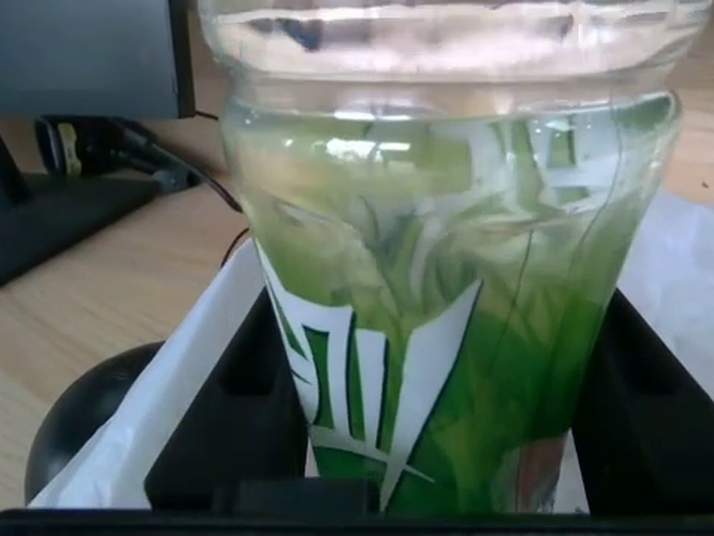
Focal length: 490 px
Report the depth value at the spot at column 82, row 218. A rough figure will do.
0.42 meters

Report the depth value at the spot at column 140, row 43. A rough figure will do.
0.29 meters

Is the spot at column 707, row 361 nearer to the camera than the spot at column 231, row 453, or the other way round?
The spot at column 231, row 453

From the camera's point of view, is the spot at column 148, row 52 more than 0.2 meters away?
Yes

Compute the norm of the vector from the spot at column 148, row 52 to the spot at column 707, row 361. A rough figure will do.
0.33 meters

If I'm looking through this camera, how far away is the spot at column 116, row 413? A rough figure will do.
0.19 meters

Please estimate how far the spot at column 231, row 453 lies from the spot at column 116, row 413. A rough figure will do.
0.14 meters

